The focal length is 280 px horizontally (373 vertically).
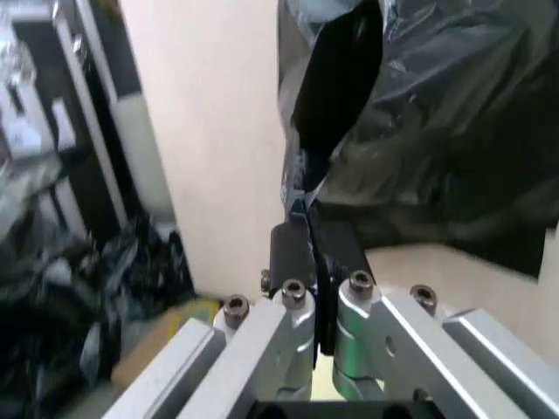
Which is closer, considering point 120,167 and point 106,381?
point 106,381

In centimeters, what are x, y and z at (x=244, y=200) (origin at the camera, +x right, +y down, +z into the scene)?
(-7.1, -1.6, 64.7)

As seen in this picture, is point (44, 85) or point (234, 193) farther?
point (44, 85)

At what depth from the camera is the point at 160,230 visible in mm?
1174

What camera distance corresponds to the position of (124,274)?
97.8 centimetres

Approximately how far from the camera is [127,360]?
26.49 inches

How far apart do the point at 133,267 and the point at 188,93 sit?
568mm

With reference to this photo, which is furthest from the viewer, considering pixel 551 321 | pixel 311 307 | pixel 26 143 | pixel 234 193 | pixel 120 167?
pixel 120 167

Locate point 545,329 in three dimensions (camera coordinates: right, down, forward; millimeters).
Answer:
(402, 135, 418)

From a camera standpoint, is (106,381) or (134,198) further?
(134,198)

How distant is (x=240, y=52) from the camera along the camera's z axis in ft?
1.765

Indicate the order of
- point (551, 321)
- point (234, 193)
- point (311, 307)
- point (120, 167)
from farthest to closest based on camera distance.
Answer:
point (120, 167) > point (234, 193) > point (551, 321) > point (311, 307)

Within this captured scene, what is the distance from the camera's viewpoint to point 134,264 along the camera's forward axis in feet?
3.151

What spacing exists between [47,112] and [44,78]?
0.077 metres

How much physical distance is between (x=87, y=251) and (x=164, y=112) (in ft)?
1.555

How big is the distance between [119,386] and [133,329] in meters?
0.226

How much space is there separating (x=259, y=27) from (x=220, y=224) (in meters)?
0.359

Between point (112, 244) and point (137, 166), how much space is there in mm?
241

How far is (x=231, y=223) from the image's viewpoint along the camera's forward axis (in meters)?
0.688

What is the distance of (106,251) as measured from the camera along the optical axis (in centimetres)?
104.8

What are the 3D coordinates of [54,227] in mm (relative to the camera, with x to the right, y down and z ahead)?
(-653, 41, 834)

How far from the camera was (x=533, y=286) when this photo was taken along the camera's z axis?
41.0 cm

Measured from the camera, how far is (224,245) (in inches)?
28.62
